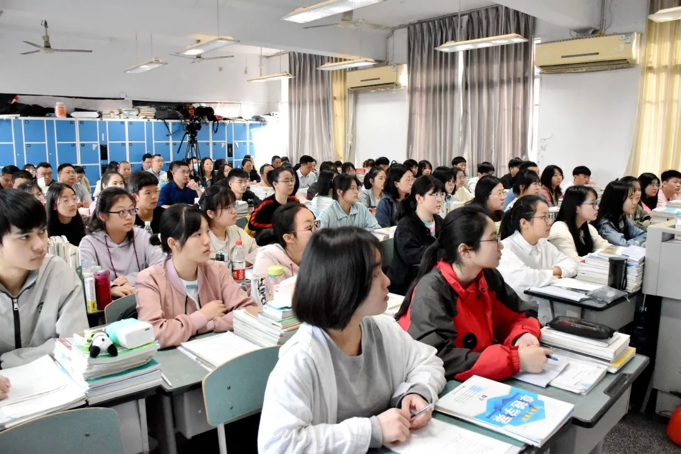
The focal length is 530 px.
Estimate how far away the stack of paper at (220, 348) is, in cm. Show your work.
Endpoints: (179, 346), (261, 348)
Physical span ≈ 32.3 cm
Span in pixels = √((261 − 179)² + (348 − 346)²) = 82 px
Distance = focal length × physical span ÷ span in pixels = 530 × 32.3 ÷ 82 = 208.8 cm
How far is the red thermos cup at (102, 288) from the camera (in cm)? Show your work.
Endpoints: (99, 269), (103, 310)
Physical span ≈ 20.6 cm
Span in pixels = √((103 − 99)² + (310 − 269)²) = 41 px
Distance = focal length × physical span ÷ span in pixels = 530 × 20.6 ÷ 41 = 266.3 cm
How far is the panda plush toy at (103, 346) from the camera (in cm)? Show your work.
Endpoints: (88, 349), (117, 349)
Physical span ≈ 9.0 cm
Span in pixels = 117 − 88 = 29 px
Distance = focal length × physical span ÷ span in pixels = 530 × 9.0 ÷ 29 = 164.5 cm
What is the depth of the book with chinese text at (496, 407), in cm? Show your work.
Endpoints: (447, 393), (560, 427)
Physical span ≈ 34.2 cm
Span in pixels = √((560 − 447)² + (427 − 393)²) = 118 px
Distance = focal length × physical span ÷ span in pixels = 530 × 34.2 ÷ 118 = 153.6 cm
